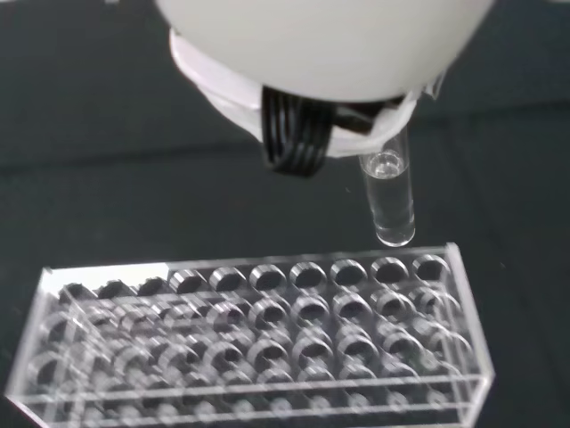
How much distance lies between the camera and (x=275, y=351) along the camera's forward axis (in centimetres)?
35.7

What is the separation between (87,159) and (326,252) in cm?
22.7

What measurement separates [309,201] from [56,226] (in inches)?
7.79

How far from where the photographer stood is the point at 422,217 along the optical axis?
425 mm

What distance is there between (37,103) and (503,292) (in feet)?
1.47

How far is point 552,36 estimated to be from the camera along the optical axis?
22.98 inches

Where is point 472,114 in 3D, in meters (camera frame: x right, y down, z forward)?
(0.170, -0.092, 0.504)

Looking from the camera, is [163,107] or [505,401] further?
[163,107]

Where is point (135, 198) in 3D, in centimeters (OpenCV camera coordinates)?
(-12.3, -1.3, 44.3)

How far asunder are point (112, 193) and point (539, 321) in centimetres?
33.3

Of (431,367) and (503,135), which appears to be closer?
(431,367)

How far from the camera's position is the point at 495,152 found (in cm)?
47.1

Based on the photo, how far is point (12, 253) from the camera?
410 mm

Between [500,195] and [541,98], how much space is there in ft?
0.46

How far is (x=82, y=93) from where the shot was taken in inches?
21.26

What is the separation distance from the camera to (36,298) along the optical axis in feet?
1.26

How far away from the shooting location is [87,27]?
0.62 meters

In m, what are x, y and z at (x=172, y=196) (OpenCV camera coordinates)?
(-0.094, -0.015, 0.443)

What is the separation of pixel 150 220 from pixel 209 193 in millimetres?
51

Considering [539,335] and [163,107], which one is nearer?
[539,335]

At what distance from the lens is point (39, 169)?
0.47 metres
